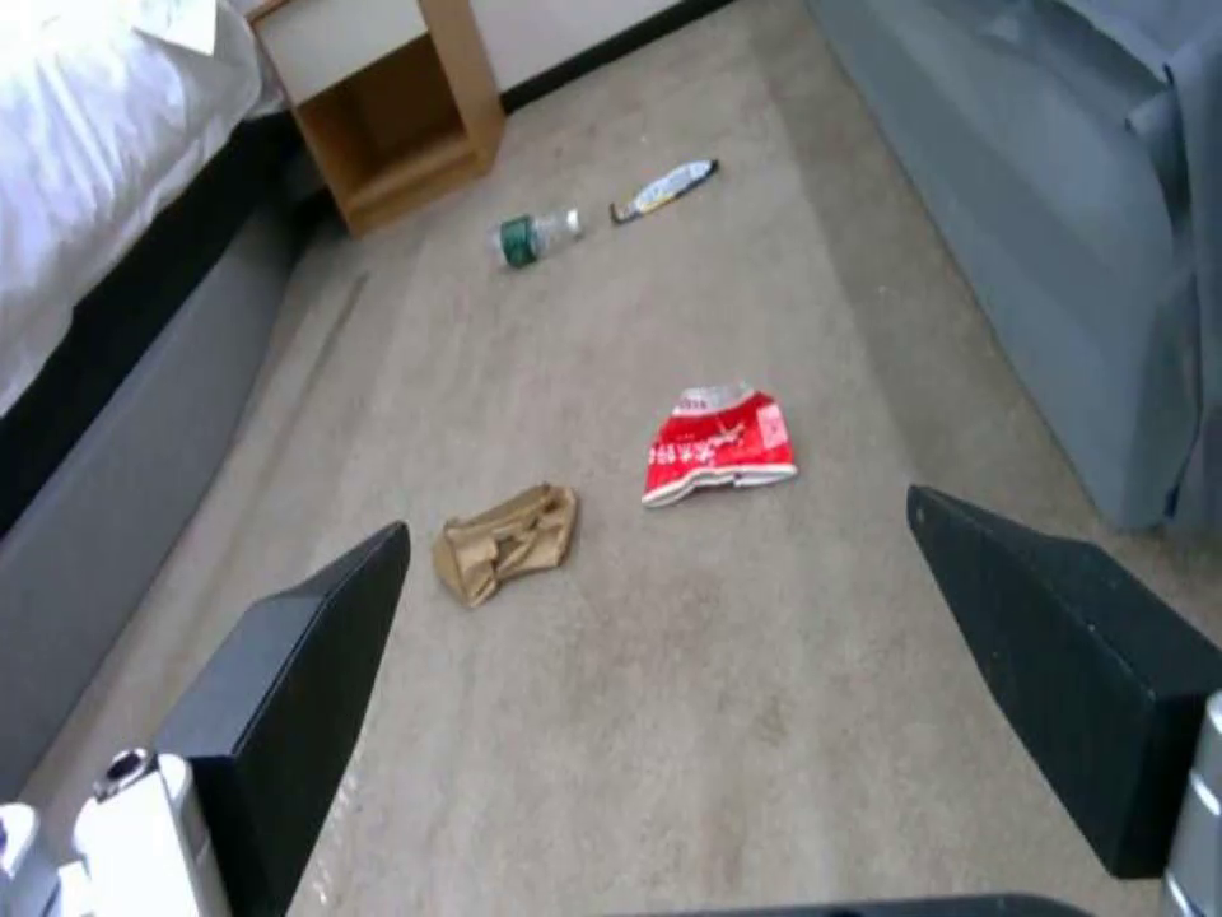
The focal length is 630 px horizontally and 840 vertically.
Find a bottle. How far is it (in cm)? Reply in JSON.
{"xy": [519, 240], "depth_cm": 114.2}
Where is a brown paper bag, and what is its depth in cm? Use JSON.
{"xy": [516, 539], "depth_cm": 70.7}
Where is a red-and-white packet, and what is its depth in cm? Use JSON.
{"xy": [723, 437], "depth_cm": 68.6}
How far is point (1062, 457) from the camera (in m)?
0.549
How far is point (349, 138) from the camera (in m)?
1.655
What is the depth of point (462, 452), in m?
0.896
